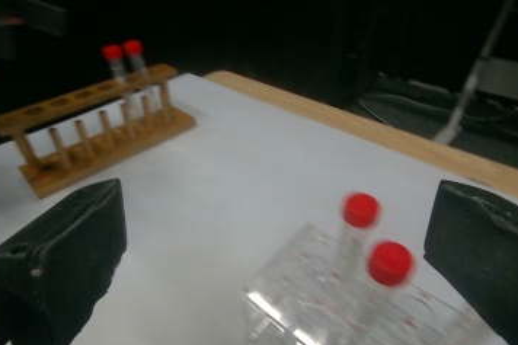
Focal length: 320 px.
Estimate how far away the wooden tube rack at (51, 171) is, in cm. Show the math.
Physical size ≈ 20.1 cm
Opposite edges: (24, 155), (170, 102)
Size in the image = √((170 − 24)² + (155 − 102)²) = 155 px
Distance from the camera = focal length × physical size / size in the image = 320 × 20.1 / 155 = 41.5 cm
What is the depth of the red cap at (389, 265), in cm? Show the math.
Physical size ≈ 2.1 cm
Opposite edges: (381, 282), (400, 244)
Size in the image = √((400 − 381)² + (282 − 244)²) = 42 px
Distance from the camera = focal length × physical size / size in the image = 320 × 2.1 / 42 = 16.0 cm
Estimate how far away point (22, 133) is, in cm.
36.9
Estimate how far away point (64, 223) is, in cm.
6.5
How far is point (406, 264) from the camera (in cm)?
15.1
